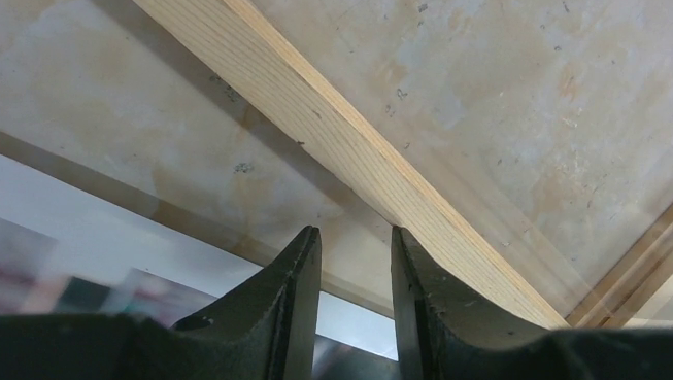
What distance is the spot at 214,221 from the camera at?
=> around 0.149m
The spot at 405,181 vs the spot at 375,278, which is nearer the lens?
=> the spot at 405,181
What's the straight distance from the spot at 230,248 over to the spot at 413,303?
=> around 0.080m
For the spot at 394,170 and the spot at 20,138, how much farther from the camera is the first?
=> around 0.029m
Would you say the spot at 413,303 sits under 0.2m away from the camera?
=> yep
Estimate how far from the lens the spot at 230,248 is.
=> around 0.154m
Could you work out the distance between the spot at 375,278 and the spot at 214,221?
=> around 0.068m
